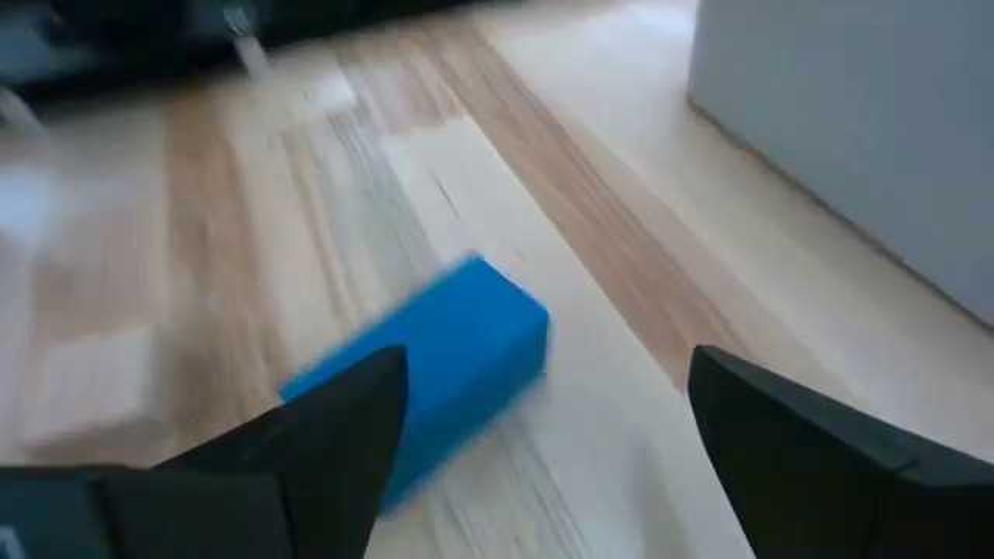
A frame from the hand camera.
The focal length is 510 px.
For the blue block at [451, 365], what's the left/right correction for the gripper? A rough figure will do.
left: 0.02 metres
